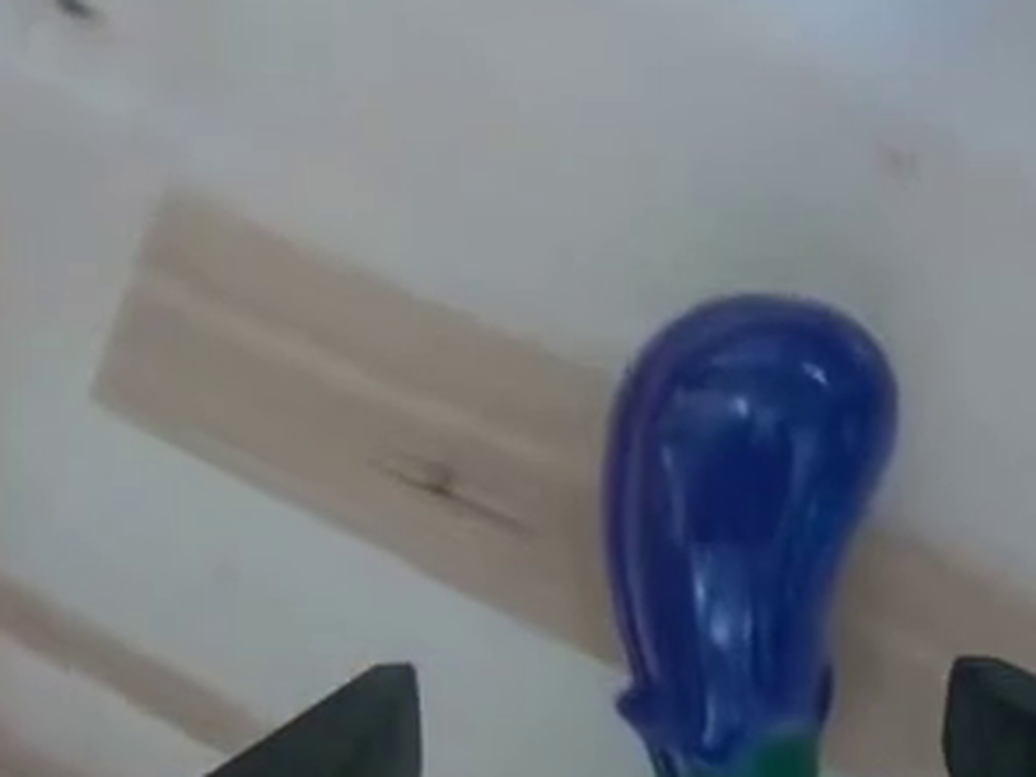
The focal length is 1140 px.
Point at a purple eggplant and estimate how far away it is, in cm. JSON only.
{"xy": [747, 537], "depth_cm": 14.1}
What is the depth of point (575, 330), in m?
0.168
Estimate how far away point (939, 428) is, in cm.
16.0
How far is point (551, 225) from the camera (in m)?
0.166
